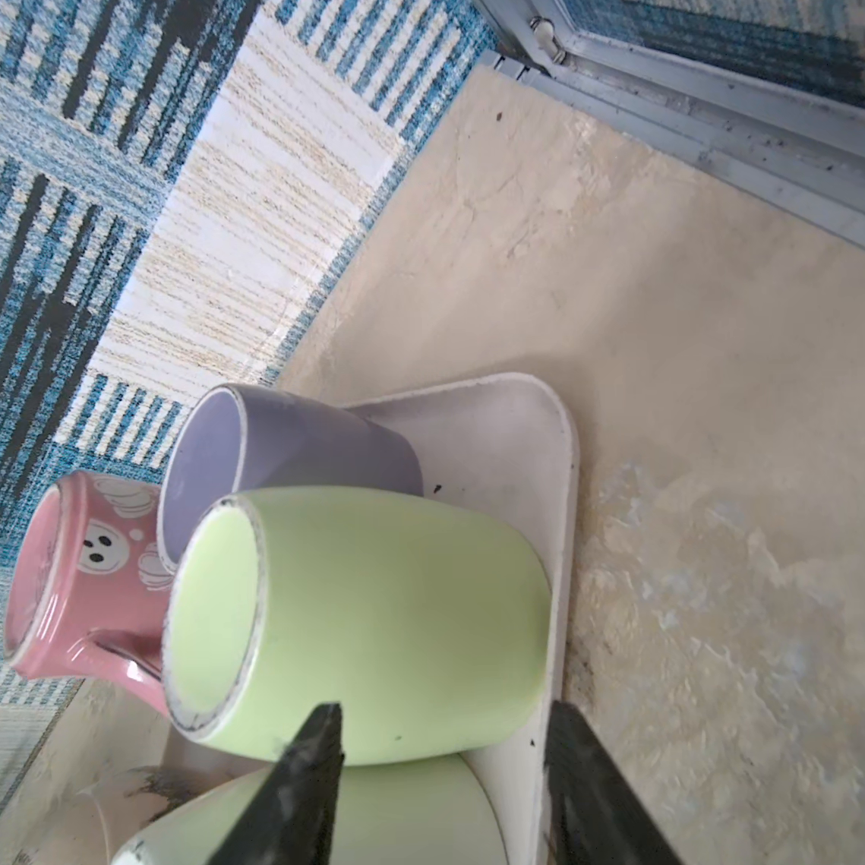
> Report the depth value at the pink mug located at column 90, row 576. Give it in cm. Leave out the unit.
21.1
> What distance separates the purple mug located at column 257, row 437 from the camera (cm)? Leave out the unit.
18.1
> whats closer to the camera the tray or the green mug located at column 364, row 598
green mug
> Give me the longest visible dimension of the green mug located at column 364, row 598. Give it in cm. Leave out the unit.
12.1
